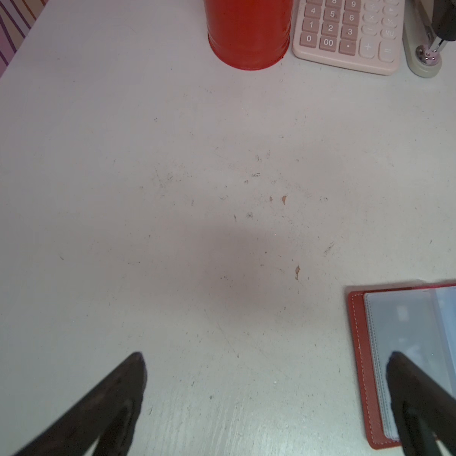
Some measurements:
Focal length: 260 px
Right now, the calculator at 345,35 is 31 centimeters from the gripper tips.
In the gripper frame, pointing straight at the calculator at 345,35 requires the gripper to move up.
